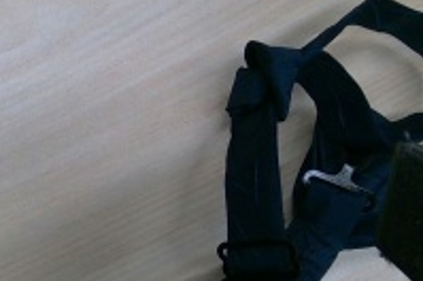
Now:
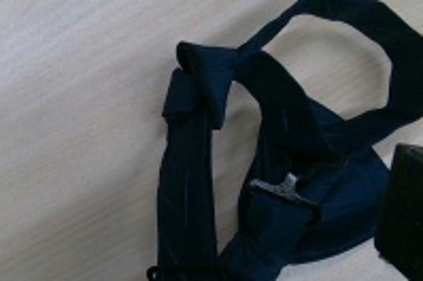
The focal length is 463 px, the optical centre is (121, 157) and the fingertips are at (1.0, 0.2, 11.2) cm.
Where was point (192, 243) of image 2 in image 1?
[262, 221]
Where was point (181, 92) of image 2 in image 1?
[247, 87]
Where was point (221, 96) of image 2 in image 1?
[287, 91]
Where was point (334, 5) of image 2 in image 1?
[383, 16]
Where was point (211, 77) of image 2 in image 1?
[278, 73]
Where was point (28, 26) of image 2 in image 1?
[102, 26]
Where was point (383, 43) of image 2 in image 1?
out of view
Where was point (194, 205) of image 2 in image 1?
[264, 186]
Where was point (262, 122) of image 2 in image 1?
[317, 119]
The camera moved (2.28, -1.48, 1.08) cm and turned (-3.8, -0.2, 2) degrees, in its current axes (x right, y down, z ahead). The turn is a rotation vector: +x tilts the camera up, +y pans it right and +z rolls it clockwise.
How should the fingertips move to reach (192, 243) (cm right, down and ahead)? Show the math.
Same point in image 1: (262, 221)
Lens distortion: small
Without the rotation = (262, 221) rotated by (3.8, 0.2, -2) degrees = (264, 185)
Parallax in x = 264 - 192 = 72 px
Pixels from centre = 264 - 121 = 143 px
Depth = (focal length × move right - pixels from centre × move ahead) / parallax = (463 × 2.28 - 143 × 1.08) / 72 = (1055.64 - 154.44) / 72 = 901.2 / 72 = 12.5 cm
Right of the camera = (x - centre x) × depth / focal length = (192 - 121) × 12.5 / 463 = 1.9 cm
Down from the camera = (y - centre y) × depth / focal length = (243 - 157) × 12.5 / 463 = 2.3 cm
Offset = (right, down, depth) - fingertips = (1.9, 2.3, 12.5) - (1.0, 0.2, 11.2) = (0.9, 2.1, 1.3) cm
Between the fingers? no
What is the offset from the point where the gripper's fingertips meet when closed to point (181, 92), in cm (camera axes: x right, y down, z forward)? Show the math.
Same point in image 1: (247, 87)
Lens distortion: small
Without the rotation = (247, 87) rotated by (3.8, 0.2, -2) degrees = (247, 51)
Parallax in x = 247 - 181 = 66 px
Pixels from centre = 247 - 121 = 126 px
Depth = (focal length × move right - pixels from centre × move ahead) / parallax = (463 × 2.28 - 126 × 1.08) / 66 = (1055.64 - 136.08) / 66 = 919.56 / 66 = 13.9 cm
Right of the camera = (x - centre x) × depth / focal length = (181 - 121) × 13.9 / 463 = 1.8 cm
Down from the camera = (y - centre y) × depth / focal length = (92 - 157) × 13.9 / 463 = -2.0 cm
Offset = (right, down, depth) - fingertips = (1.8, -2.0, 13.9) - (1.0, 0.2, 11.2) = (0.8, -2.2, 2.7) cm
Between the fingers? no
